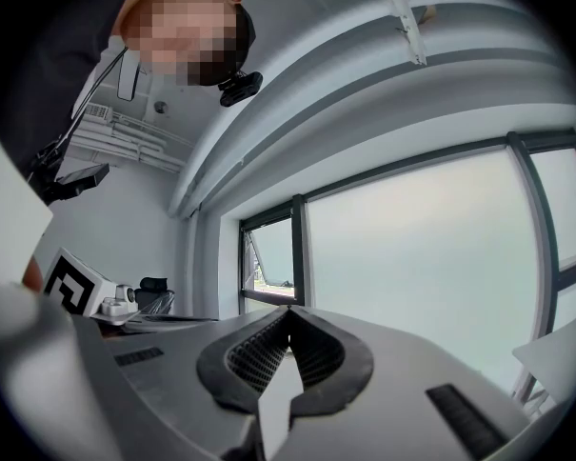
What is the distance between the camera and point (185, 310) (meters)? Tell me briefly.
Point (185, 310) appears at a camera distance of 1.615 meters.
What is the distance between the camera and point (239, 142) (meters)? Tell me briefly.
Point (239, 142) appears at a camera distance of 0.805 meters.
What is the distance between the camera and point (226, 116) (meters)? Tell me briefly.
Point (226, 116) appears at a camera distance of 0.622 meters.
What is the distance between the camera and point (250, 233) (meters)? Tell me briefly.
Point (250, 233) appears at a camera distance of 1.705 meters.
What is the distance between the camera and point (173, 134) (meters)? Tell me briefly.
Point (173, 134) appears at a camera distance of 1.683 meters.
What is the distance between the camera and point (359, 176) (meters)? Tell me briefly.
Point (359, 176) appears at a camera distance of 0.855 meters.
